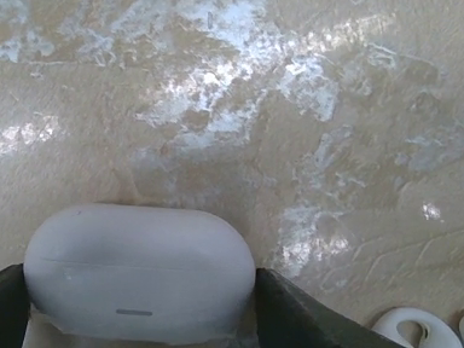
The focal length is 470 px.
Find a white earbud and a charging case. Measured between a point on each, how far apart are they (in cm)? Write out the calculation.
White earbud: at (440, 343), depth ≈ 14.4 cm
Charging case: at (133, 273), depth ≈ 12.7 cm
Gap across the image ≈ 9.7 cm
Depth gap = 14.4 - 12.7 = 1.7 cm
Straight-line distance = √(gap across the image² + depth gap²) = √(9.7² + 1.7²) = 9.8 cm
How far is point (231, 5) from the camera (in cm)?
14.3
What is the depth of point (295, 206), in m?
0.149
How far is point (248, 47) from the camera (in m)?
0.144
